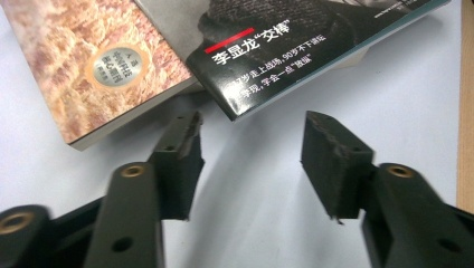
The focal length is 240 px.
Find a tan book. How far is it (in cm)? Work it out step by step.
Pixel: (95, 61)
Endpoints: (35, 78), (145, 16)
Size in pixels = √((145 − 35)² + (78 − 16)²) = 126 px
Physical size ≈ 6.3 cm
Distance from the camera = focal length × physical size ÷ size in pixels = 240 × 6.3 ÷ 126 = 12.0 cm
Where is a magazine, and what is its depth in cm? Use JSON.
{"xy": [312, 50], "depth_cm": 10.4}
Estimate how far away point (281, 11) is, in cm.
11.9
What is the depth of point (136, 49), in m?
0.125
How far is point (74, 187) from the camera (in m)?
0.123
